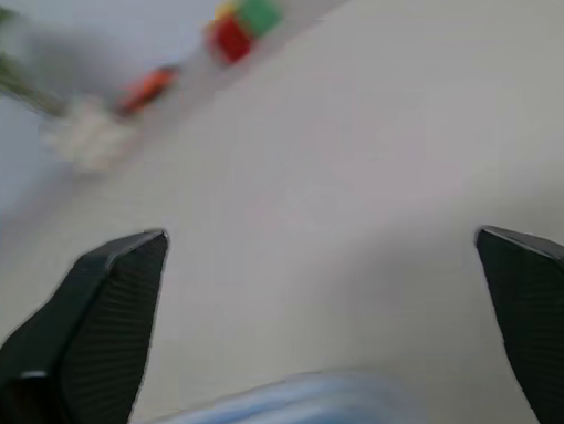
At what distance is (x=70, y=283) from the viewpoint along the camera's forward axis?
2.67 inches

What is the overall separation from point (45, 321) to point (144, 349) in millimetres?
25

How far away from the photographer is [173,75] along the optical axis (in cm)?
66.1

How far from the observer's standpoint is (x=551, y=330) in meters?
0.07

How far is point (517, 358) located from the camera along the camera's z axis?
84mm

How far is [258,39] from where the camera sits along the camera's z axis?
0.49m

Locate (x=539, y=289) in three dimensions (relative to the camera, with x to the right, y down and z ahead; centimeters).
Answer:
(4.5, 1.4, 7.7)

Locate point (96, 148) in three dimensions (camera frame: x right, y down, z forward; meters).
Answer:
(-0.251, -0.086, 0.592)

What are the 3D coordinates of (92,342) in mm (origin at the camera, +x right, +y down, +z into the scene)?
(-28, 19, 63)

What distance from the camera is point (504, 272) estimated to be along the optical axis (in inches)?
3.49

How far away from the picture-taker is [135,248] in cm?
8.1

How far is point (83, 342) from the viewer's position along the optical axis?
2.42 inches

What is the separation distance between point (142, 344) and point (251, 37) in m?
0.46

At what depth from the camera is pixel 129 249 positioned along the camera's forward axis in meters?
0.08
